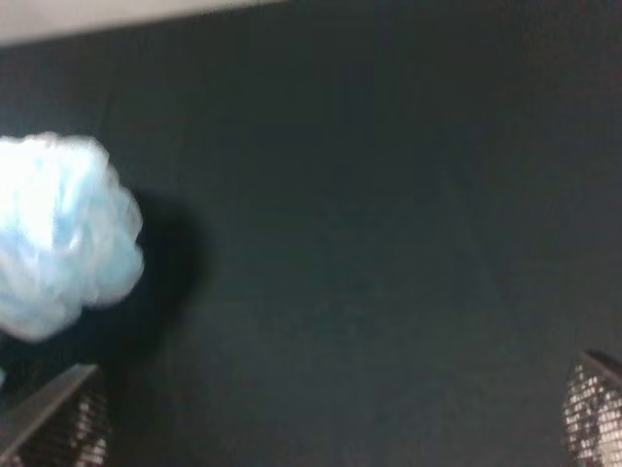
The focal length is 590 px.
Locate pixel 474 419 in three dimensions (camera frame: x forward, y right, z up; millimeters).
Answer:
(349, 95, -108)

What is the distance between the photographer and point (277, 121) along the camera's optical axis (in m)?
0.520

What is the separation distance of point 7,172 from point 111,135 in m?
0.167

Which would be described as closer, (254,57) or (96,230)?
(96,230)

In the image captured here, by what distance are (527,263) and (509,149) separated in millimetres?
105

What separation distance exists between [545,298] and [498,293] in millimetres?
29

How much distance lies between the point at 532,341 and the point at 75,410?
325 millimetres

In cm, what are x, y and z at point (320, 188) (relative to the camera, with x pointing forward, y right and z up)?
(46.8, 0.6, 3.7)

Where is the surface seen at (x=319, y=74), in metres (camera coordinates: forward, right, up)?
(0.549, 0.006, 0.148)

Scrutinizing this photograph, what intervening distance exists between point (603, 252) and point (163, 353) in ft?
0.993

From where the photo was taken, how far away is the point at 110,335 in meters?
0.418

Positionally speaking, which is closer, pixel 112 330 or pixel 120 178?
pixel 112 330

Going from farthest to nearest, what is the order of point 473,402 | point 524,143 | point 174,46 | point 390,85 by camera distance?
point 174,46 > point 390,85 > point 524,143 > point 473,402

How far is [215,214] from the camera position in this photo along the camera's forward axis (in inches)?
18.44

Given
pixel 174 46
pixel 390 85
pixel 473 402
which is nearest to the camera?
pixel 473 402

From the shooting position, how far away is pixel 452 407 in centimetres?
35.5

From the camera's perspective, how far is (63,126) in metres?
0.557

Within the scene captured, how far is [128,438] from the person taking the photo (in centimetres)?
37.4

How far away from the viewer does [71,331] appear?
42.5 cm

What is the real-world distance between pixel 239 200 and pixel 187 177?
56 millimetres

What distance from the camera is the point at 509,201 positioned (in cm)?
43.4

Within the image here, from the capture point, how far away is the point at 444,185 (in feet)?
1.481
